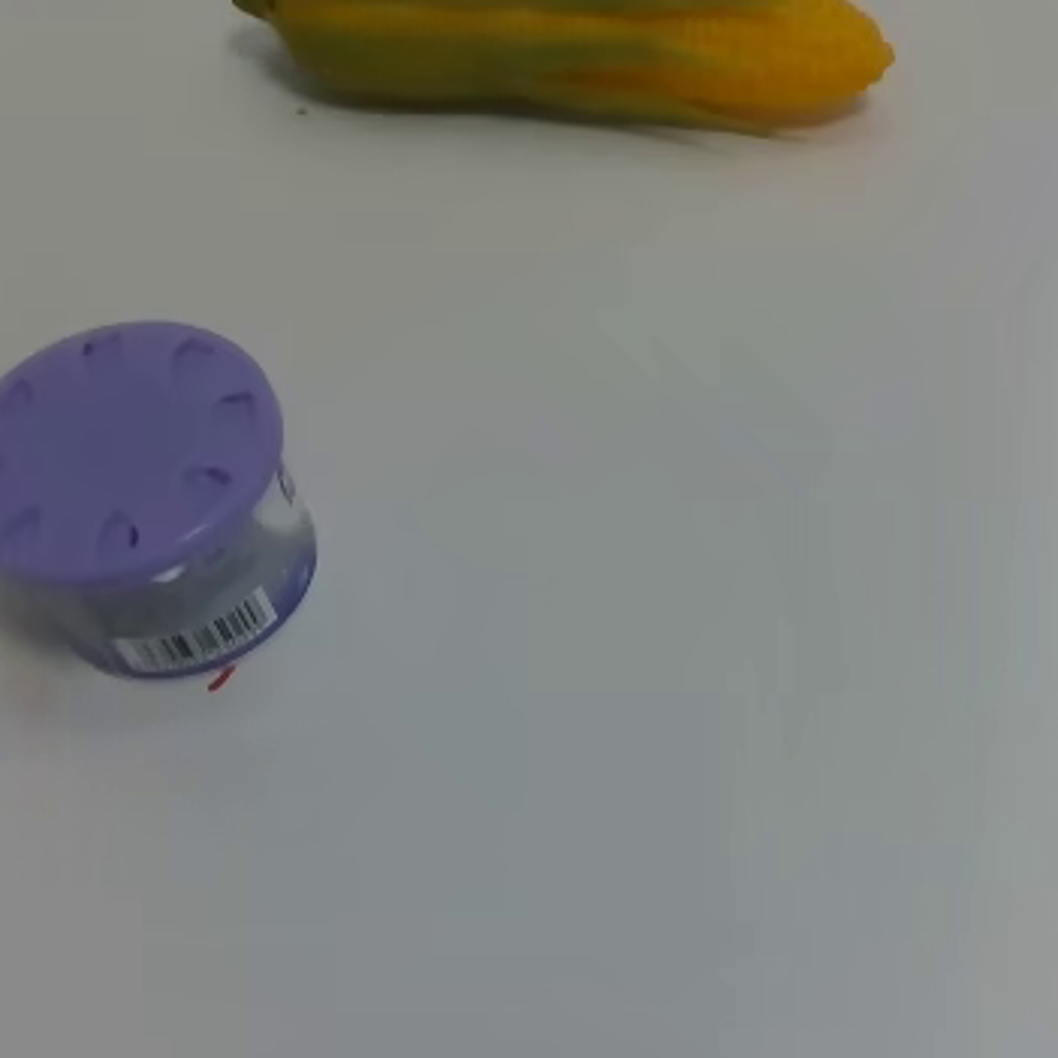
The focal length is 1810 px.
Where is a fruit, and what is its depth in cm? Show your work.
Location: (414, 13)
Edges: (263, 19), (877, 32)
Span in the image = √((877 − 263)² + (32 − 19)²) = 614 px
True span ≈ 18.8 cm
Distance from the camera = focal length × true span / span in the image = 1810 × 18.8 / 614 = 55.4 cm
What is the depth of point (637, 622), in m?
0.444
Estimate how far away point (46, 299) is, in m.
0.534
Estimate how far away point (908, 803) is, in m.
0.407
